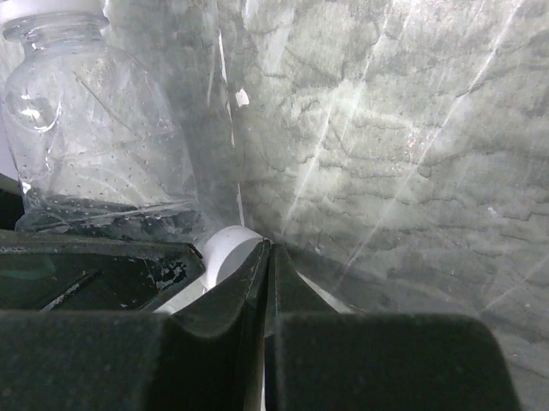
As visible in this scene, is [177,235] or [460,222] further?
[177,235]

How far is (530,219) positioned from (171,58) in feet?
0.460

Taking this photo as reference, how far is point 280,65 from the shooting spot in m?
0.112

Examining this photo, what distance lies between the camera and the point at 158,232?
138 millimetres

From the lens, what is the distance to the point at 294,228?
0.140 m

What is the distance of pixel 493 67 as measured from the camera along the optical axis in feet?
0.233

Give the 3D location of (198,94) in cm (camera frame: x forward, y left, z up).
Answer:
(15.1, 3.1, 4.5)

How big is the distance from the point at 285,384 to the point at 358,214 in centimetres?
8.8

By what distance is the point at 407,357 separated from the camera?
31mm

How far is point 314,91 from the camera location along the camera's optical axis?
107mm

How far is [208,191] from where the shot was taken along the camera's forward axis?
0.178 metres

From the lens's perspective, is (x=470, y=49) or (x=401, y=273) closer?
(x=470, y=49)

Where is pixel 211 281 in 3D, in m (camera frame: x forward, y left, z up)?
(0.141, 0.024, -0.029)

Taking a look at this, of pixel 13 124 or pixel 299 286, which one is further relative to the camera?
pixel 13 124

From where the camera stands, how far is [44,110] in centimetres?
11.8

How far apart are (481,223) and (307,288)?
0.146ft
